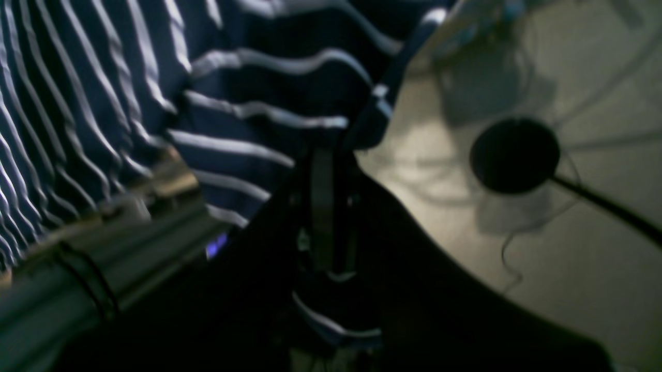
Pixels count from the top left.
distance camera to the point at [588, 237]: 17.4cm
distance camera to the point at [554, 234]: 17.9cm
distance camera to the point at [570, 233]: 17.6cm
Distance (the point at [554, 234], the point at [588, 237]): 1.8cm
